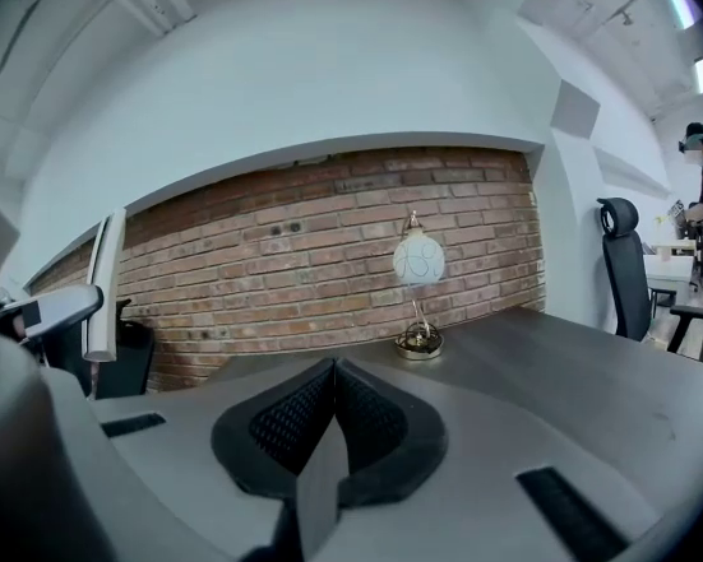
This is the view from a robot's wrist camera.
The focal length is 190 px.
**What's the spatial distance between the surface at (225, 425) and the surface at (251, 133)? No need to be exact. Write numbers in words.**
Sixty-nine centimetres.

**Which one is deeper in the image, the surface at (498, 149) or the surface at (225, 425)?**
The surface at (498, 149).

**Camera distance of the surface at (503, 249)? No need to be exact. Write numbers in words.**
Sixty-seven centimetres.

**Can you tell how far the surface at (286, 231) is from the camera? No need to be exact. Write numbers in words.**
Sixty-three centimetres.

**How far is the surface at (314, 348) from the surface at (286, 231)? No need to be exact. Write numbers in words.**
Forty-three centimetres.

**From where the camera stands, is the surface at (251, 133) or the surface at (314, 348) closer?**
The surface at (251, 133).

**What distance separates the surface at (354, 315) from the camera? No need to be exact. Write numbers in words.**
Sixty-six centimetres.

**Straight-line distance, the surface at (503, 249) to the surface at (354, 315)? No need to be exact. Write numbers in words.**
Sixty-five centimetres.

